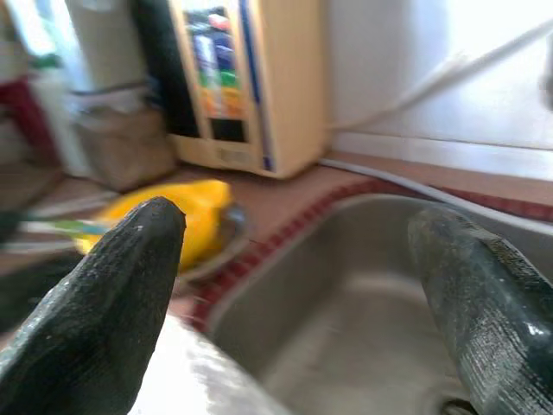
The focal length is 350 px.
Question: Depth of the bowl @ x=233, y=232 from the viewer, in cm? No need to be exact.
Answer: Looks like 35 cm.

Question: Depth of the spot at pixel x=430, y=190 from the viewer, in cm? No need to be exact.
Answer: Looks like 41 cm.

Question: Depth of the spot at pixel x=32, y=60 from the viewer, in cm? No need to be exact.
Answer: Looks like 55 cm.

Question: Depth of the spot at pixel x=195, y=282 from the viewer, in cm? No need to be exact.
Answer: Looks like 30 cm.

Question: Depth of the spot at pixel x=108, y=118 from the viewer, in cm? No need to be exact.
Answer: Looks like 48 cm.

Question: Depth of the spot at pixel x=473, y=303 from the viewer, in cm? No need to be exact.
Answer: Looks like 7 cm.

